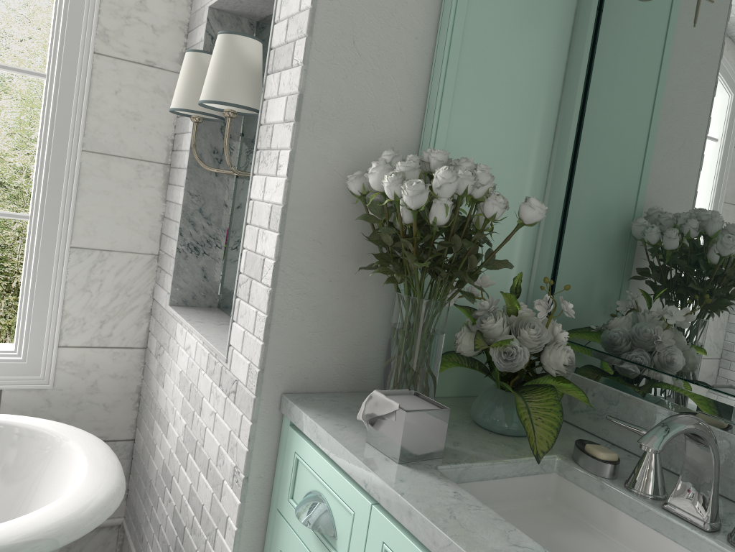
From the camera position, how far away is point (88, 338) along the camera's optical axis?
2.48m

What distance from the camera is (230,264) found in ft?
7.76

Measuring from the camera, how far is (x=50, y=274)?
2385 millimetres

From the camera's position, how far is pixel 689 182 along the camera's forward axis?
4.87 ft

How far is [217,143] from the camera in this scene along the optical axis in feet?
7.71

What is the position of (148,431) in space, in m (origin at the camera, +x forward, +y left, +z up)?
(2.43, 0.84, -0.70)

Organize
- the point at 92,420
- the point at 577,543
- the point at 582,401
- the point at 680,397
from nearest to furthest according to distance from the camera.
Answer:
1. the point at 577,543
2. the point at 680,397
3. the point at 582,401
4. the point at 92,420

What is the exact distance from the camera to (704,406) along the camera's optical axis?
4.55ft

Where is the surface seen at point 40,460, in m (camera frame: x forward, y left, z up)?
(2.04, 1.05, -0.68)

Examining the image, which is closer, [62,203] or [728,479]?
[728,479]

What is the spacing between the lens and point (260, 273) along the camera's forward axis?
1595mm

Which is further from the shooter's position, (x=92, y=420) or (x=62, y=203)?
(x=92, y=420)

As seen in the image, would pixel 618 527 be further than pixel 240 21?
No

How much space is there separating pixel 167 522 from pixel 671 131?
191 centimetres

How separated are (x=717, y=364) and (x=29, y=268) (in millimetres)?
2234

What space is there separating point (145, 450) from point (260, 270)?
4.14ft

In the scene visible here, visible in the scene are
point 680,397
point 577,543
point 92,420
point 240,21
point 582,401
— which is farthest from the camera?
point 92,420

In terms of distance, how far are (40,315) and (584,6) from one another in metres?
2.15

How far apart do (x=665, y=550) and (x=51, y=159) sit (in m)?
2.25

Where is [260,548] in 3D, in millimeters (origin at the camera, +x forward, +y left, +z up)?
(1609, 271, -755)

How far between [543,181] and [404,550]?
113 centimetres

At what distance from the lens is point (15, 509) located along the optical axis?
200 cm

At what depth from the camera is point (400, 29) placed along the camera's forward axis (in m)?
1.61
